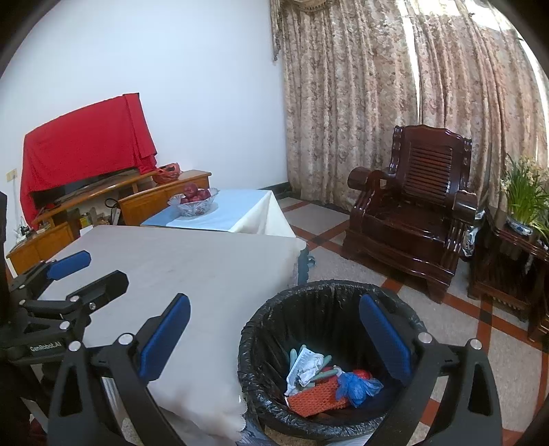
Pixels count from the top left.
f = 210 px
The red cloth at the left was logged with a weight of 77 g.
Question: Find the depth of the blue-white cloth at 240,209. (Unit: inches) Just the number.
Answer: 39.0

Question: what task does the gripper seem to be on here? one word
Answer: Cleaning

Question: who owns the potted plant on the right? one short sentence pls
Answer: I can't tell who owns the plant from the photo.

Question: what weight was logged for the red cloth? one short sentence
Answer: The red cloth's logged weight is 77 g.

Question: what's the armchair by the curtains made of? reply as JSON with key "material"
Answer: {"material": "wood"}

